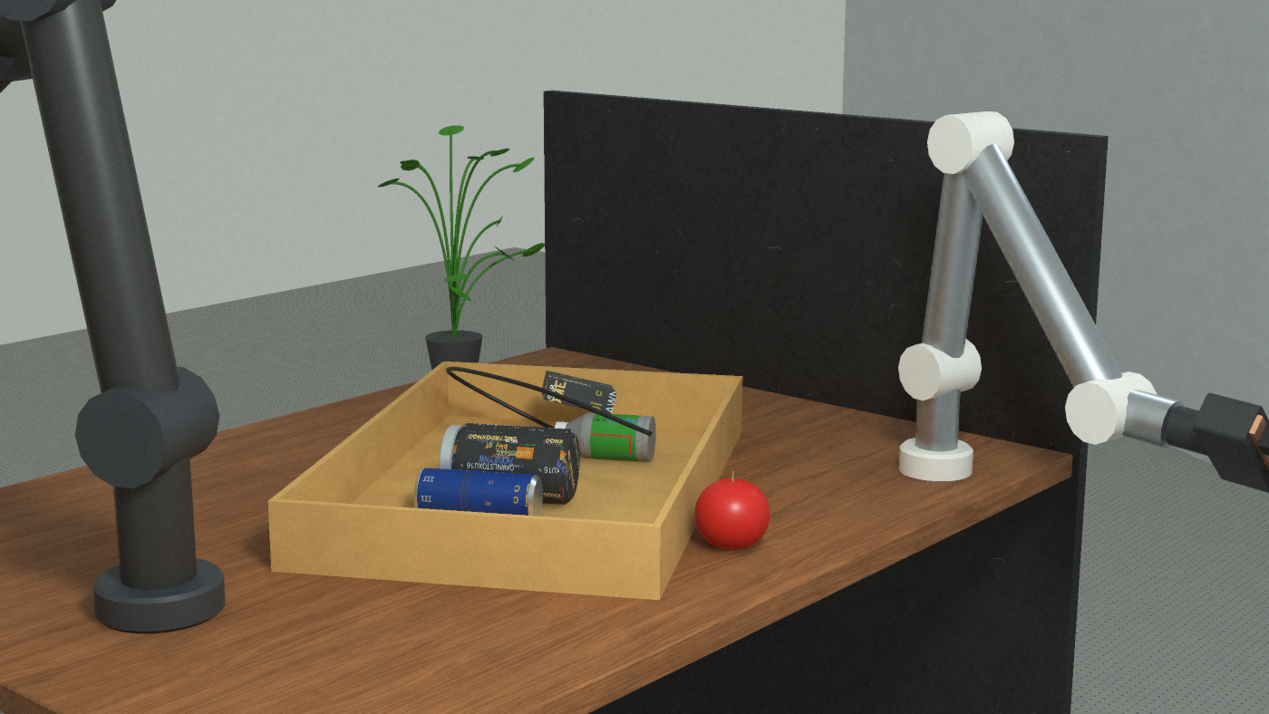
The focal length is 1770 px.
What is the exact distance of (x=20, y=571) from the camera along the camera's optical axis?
5.897 ft

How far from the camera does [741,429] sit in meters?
2.29

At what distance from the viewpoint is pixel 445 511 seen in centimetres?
175.1

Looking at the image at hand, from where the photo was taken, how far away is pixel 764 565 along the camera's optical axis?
71.58 inches

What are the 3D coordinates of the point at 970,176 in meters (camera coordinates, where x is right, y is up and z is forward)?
(0.375, 0.202, 1.978)

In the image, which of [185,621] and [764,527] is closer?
[185,621]

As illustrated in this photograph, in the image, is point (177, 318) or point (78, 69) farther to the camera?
point (177, 318)

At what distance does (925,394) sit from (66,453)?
360.9 centimetres

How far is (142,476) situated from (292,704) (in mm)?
268

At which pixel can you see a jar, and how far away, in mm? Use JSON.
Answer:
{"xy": [517, 454], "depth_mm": 1965}

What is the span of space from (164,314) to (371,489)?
18.72 inches

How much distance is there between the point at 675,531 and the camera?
70.94 inches

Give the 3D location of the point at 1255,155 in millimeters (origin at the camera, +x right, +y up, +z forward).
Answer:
(1658, 538, 4735)

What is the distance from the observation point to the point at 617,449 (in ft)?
7.01

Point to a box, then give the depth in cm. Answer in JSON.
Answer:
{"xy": [579, 390], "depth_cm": 216.6}

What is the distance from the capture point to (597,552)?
1726 millimetres

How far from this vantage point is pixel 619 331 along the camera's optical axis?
2661mm

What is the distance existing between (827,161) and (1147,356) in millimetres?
3162
